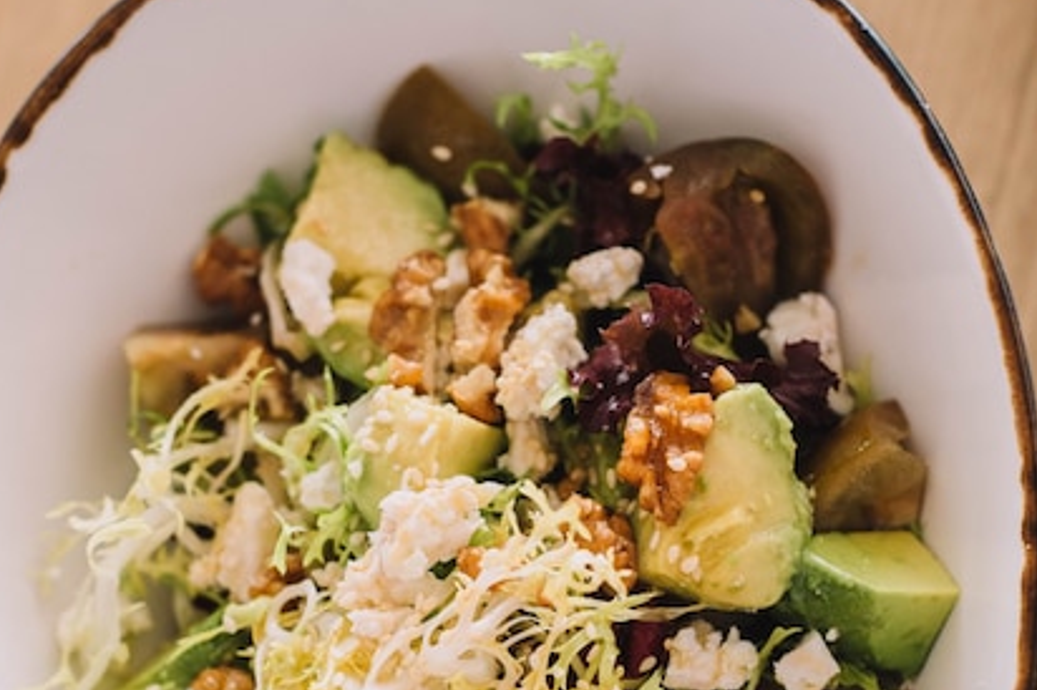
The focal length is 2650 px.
viewer distance to the green avocado chunk near (363, 240) (mm): 537
range to the walnut piece near (665, 444) (mm): 489
the green avocado chunk near (363, 240) distance from the feta cheese crumble near (308, 283) (mm): 16
